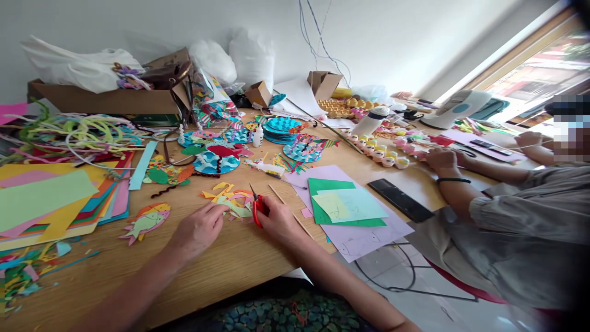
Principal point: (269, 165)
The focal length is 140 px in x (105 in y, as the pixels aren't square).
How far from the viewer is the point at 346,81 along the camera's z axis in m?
1.23

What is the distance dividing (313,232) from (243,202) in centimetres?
18.3

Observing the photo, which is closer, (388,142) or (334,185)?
(334,185)

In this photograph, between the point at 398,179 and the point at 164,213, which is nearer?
the point at 164,213

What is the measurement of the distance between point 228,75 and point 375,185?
0.94 m

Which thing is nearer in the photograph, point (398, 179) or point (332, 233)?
point (332, 233)

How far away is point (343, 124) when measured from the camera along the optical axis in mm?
801

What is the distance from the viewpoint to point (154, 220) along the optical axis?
30.2 cm

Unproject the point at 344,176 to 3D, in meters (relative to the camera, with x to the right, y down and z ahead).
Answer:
(0.242, 0.045, 0.465)

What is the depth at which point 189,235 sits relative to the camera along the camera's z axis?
21.2cm

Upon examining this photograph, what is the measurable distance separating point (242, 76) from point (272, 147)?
66.7cm

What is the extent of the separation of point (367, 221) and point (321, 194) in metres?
0.13

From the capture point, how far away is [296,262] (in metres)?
0.26

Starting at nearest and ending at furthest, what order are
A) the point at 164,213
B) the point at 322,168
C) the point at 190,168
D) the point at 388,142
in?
1. the point at 164,213
2. the point at 190,168
3. the point at 322,168
4. the point at 388,142

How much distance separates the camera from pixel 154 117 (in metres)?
0.52

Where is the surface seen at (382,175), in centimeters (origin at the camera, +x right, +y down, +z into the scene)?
(39.3, 4.9, 50.1)

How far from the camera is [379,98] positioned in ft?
3.55

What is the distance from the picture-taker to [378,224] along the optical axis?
13.67 inches

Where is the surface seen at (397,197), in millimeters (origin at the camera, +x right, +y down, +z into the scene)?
(379, 125, 427)

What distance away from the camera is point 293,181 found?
0.43m

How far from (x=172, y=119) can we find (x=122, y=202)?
1.344 feet

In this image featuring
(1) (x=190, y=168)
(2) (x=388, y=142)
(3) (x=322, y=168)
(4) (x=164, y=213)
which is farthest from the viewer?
(2) (x=388, y=142)

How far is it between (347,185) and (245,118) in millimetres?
606
